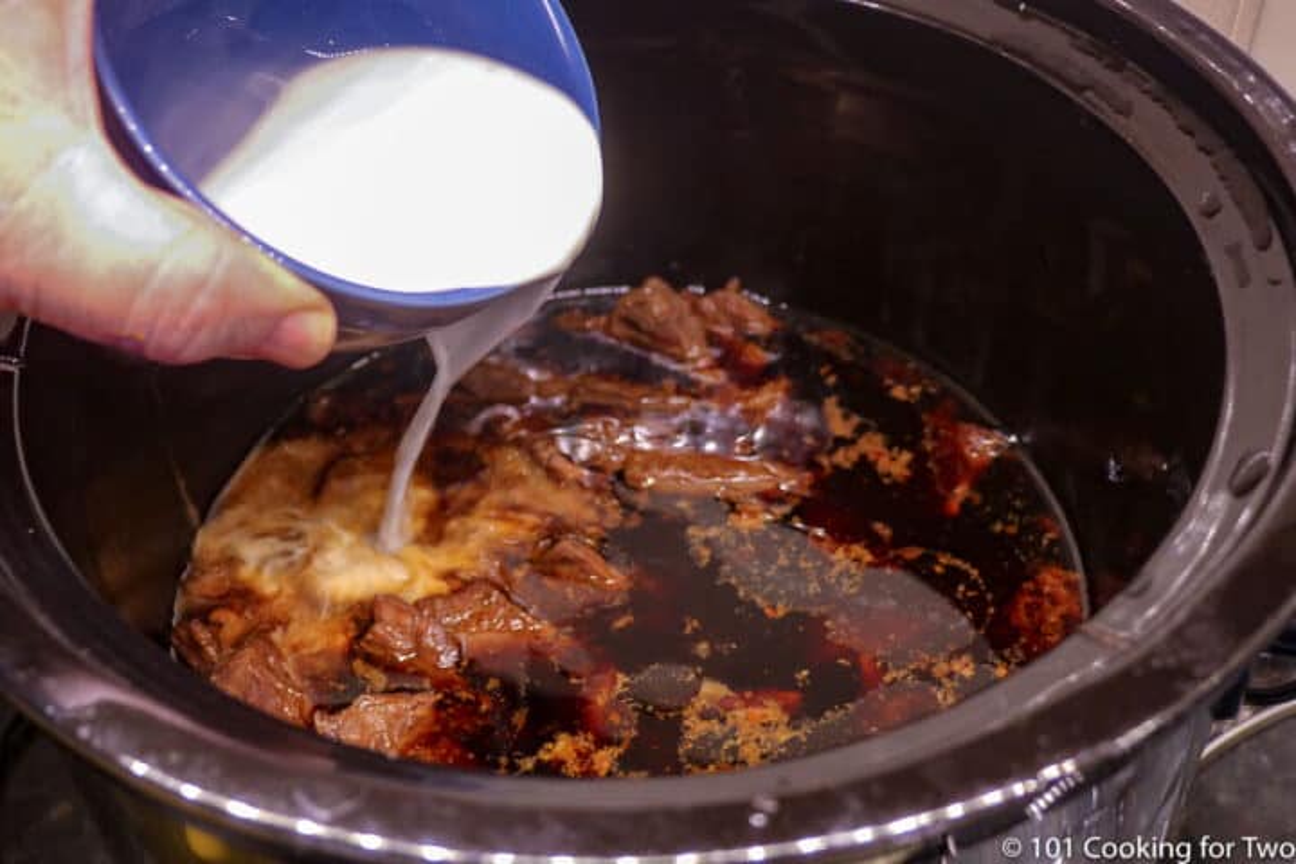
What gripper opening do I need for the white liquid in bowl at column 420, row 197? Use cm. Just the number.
7.5

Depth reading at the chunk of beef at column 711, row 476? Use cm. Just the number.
56.7

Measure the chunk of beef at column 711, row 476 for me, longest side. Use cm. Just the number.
4.9

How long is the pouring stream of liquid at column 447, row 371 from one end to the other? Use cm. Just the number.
7.8

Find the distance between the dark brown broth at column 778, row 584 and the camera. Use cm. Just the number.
54.0

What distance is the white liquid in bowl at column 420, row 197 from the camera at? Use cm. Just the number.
48.2

